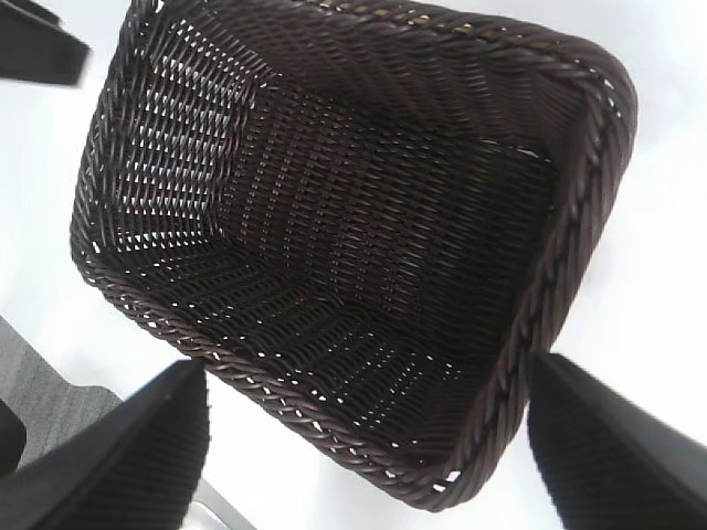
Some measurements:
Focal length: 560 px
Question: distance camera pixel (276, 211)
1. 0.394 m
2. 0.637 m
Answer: 1.

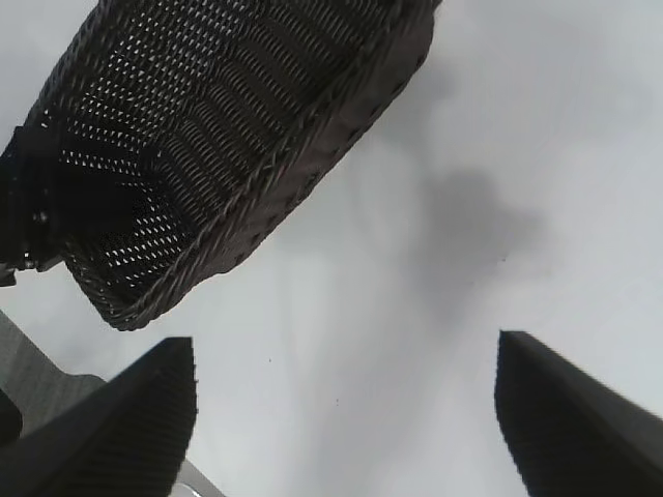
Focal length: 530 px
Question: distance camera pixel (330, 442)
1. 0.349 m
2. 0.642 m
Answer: 1.

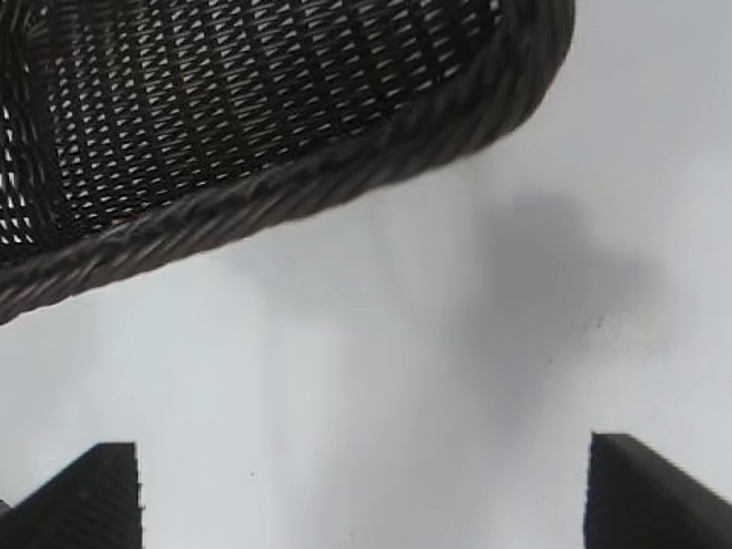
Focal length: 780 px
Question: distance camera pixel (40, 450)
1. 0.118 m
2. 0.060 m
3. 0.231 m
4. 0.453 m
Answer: 4.

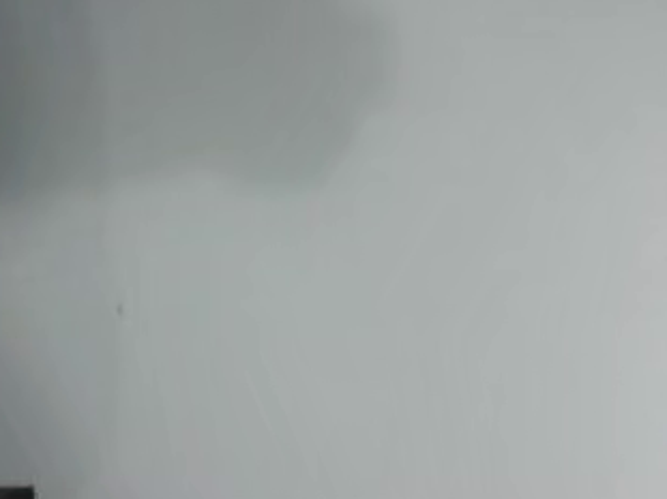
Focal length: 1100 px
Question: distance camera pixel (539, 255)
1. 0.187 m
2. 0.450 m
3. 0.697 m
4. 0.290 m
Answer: 4.

